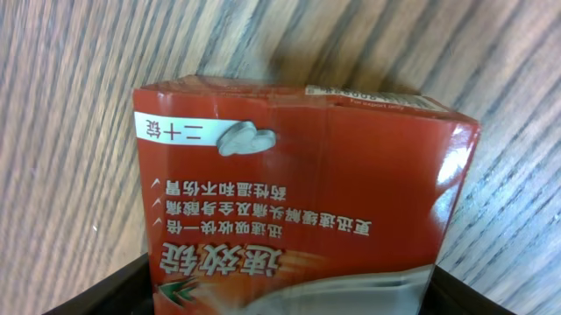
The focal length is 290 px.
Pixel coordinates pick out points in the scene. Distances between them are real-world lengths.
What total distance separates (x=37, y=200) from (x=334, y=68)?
12.2cm

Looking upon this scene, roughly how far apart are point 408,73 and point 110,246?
0.408 feet

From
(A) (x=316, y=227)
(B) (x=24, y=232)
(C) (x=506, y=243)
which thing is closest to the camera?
(A) (x=316, y=227)

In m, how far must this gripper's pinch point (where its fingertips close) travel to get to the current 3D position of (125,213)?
0.060

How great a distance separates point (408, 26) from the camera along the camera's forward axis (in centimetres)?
7.8

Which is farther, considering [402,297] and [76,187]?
[76,187]

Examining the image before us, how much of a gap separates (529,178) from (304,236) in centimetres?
7.5

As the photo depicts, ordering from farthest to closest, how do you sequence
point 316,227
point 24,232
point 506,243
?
point 24,232 → point 506,243 → point 316,227

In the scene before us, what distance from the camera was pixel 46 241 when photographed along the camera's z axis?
11.5 centimetres

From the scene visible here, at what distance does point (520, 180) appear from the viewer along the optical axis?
86mm

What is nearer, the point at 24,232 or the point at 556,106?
the point at 556,106

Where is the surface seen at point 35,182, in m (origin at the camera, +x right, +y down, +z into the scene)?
(-0.093, 0.010, 0.108)

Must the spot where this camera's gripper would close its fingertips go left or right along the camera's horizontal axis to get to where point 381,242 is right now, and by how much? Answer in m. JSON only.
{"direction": "right", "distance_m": 0.022}

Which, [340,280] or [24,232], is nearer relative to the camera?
[340,280]

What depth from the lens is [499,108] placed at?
0.081 meters

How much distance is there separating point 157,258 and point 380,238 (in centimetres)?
5.0

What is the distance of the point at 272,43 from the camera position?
0.273 feet

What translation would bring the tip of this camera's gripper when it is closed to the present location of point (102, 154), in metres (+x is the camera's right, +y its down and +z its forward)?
(-0.062, -0.036, 0.006)

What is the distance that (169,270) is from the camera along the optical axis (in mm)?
66

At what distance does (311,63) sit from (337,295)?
62 millimetres

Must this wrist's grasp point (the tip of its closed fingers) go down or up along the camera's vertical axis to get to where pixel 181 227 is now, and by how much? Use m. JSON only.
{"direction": "up", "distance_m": 0.019}

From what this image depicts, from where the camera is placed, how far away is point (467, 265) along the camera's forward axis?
0.097 m

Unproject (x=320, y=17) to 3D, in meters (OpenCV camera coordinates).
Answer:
(0.012, -0.039, 0.080)

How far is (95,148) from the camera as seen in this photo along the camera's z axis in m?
0.101

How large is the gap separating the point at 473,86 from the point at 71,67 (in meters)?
0.125

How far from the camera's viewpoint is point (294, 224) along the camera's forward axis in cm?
6.1

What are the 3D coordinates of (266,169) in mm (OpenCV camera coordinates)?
(-2, 3, 58)
